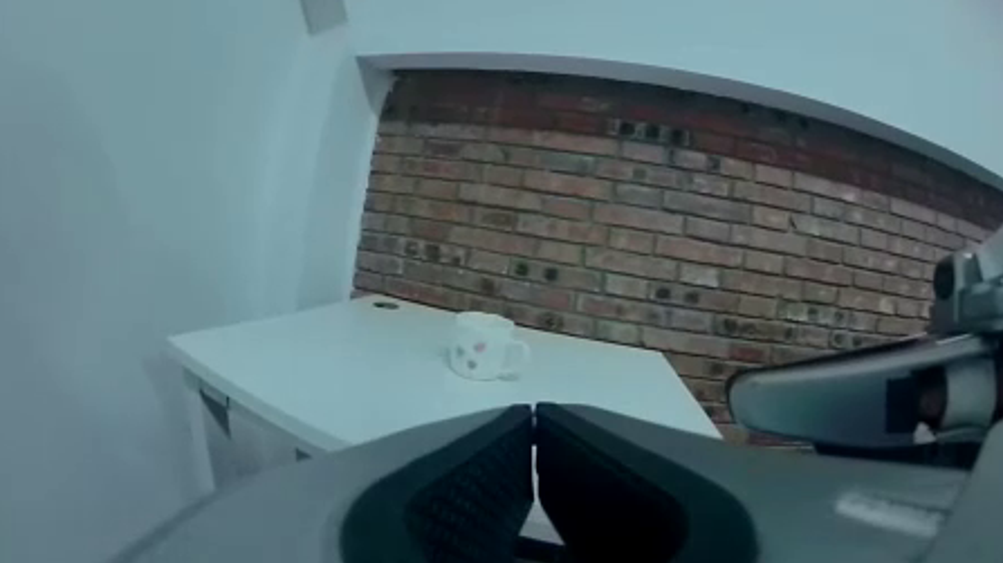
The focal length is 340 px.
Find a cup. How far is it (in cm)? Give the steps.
Pixel: (485, 346)
Opposite edges: (445, 346), (528, 346)
Size in the image = 528 - 445 = 83 px
True size ≈ 12.9 cm
Distance from the camera = focal length * true size / size in the image = 340 * 12.9 / 83 = 52.8 cm
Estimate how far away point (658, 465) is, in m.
0.07
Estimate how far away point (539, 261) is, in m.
0.86
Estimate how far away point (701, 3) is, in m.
0.64
